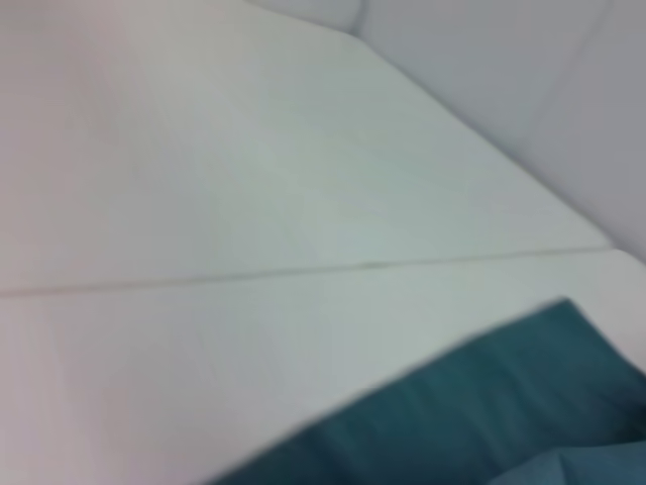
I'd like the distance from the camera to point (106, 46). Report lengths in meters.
0.598 m
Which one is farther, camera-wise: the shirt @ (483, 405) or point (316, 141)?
point (316, 141)
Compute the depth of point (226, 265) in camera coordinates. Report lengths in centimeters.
40.1 cm
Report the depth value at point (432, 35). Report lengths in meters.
0.997 m
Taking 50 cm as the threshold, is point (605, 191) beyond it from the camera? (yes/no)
yes
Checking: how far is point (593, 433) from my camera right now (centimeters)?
42.0 cm
